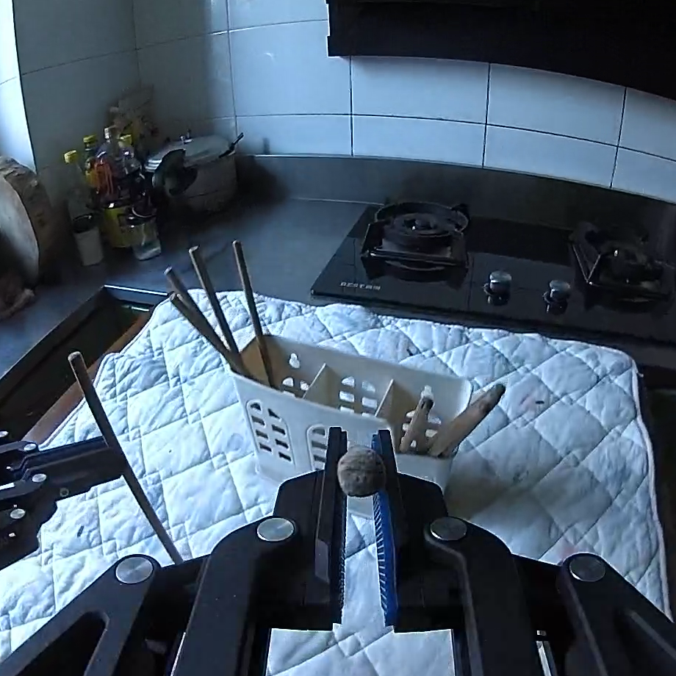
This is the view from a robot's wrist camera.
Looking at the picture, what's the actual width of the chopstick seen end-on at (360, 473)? Best guess: 1.1 centimeters.
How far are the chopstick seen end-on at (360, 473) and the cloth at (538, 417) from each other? Close to 46.3 centimeters.
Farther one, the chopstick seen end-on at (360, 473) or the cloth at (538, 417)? Looks like the cloth.
